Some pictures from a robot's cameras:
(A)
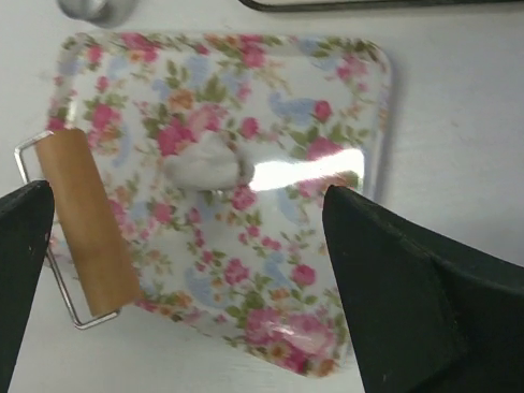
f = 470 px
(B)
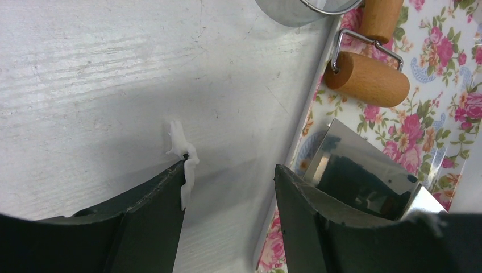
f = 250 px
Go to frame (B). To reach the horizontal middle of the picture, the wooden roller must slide left.
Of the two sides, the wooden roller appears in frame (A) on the left.
